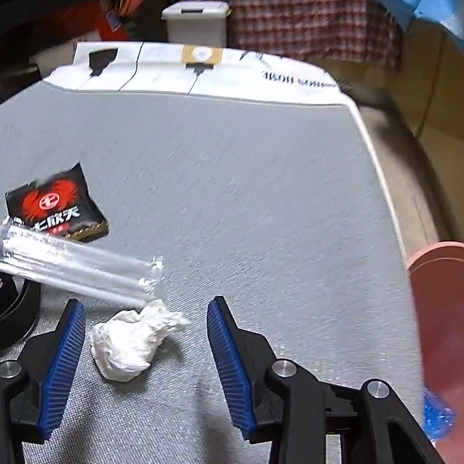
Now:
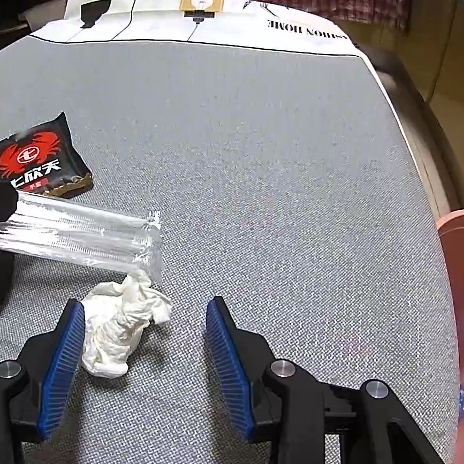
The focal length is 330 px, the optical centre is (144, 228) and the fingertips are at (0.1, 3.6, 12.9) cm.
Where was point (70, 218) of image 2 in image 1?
[91, 260]
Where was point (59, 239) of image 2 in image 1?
[79, 275]
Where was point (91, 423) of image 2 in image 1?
[104, 429]
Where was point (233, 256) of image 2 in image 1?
[227, 292]
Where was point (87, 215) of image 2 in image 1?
[102, 257]
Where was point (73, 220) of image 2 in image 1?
[94, 262]
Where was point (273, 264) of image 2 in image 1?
[260, 298]
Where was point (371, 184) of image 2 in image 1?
[347, 227]
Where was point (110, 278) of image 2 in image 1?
[122, 309]
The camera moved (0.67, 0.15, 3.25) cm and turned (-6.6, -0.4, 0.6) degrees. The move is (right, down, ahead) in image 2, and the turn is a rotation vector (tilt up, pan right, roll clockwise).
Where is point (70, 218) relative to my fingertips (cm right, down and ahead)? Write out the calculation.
In image 1: (91, 260)
Lens distortion: small
Without the rotation = (91, 260) rotated by (6.6, 0.4, -0.6) degrees = (94, 222)
Shift in x = 94 - 70 = 24 px
Pixels from centre = 94 - 144 = -50 px
Depth = (focal length × move right - pixels from centre × move ahead) / shift = (330 × 0.67 - (-50) × 3.25) / 24 = (221.1 - (-162.5)) / 24 = 383.6 / 24 = 16.0 cm
Right of the camera = (x - centre x) × depth / focal length = (70 - 144) × 16.0 / 330 = -3.6 cm
Down from the camera = (y - centre y) × depth / focal length = (218 - 228) × 16.0 / 330 = -0.5 cm
Offset = (right, down, depth) - fingertips = (-3.6, -0.5, 16.0) - (0.1, 3.6, 12.9) = (-3.7, -4.1, 3.1) cm
Is that point where the fingertips would close? no
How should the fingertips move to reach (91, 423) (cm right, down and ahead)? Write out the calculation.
In image 1: (104, 429)
Lens distortion: too large to triangulate
Estimated depth ≈ 11.3 cm
Right of the camera ≈ -2.1 cm
Down from the camera ≈ 7.7 cm
Offset = (right, down, depth) - fingertips = (-2.1, 7.7, 11.3) - (0.1, 3.6, 12.9) = (-2.2, 4.1, -1.6) cm
Is that point where the fingertips would close? no
